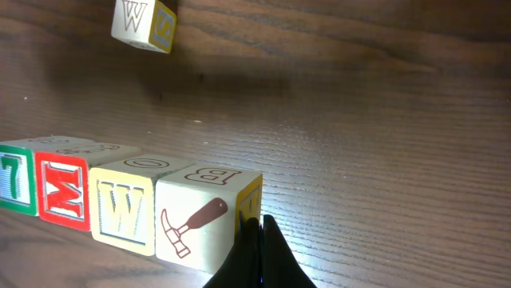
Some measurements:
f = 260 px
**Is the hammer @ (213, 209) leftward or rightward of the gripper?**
left

